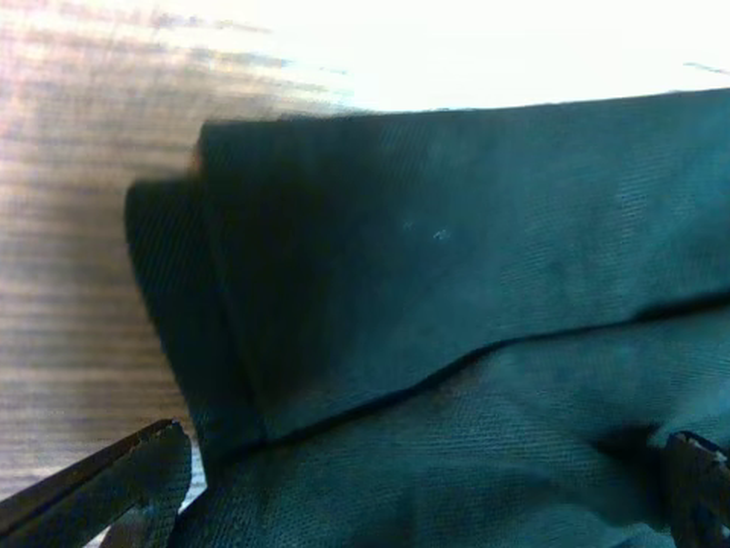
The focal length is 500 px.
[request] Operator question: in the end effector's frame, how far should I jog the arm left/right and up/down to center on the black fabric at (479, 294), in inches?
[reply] Right by 0.5 inches, up by 0.8 inches.
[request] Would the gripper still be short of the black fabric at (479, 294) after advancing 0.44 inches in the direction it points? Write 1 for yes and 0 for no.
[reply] 1
